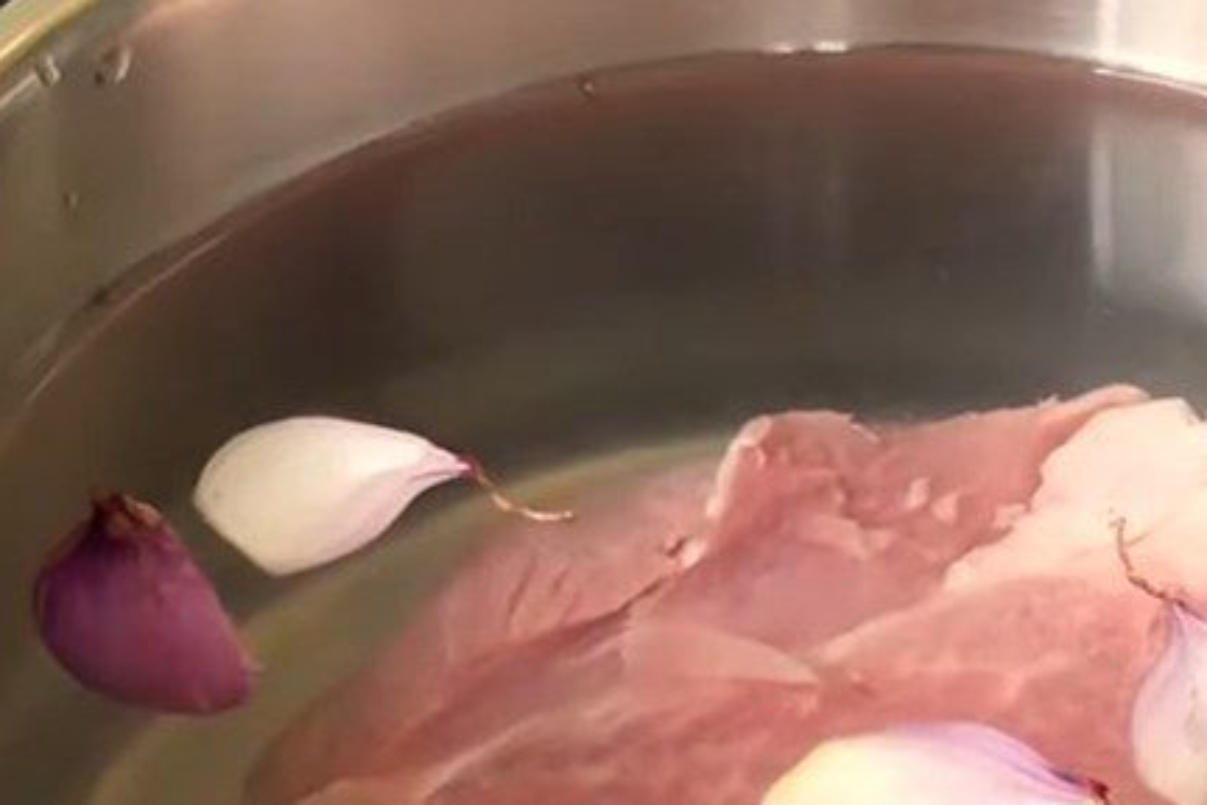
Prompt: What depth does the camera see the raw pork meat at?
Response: 515 mm

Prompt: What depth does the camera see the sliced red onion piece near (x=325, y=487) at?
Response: 524 mm

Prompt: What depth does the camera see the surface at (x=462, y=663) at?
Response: 513 mm

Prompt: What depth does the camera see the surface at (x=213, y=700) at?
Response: 505 mm

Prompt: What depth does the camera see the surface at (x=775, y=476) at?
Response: 528 mm

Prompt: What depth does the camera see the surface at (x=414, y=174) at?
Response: 540 mm

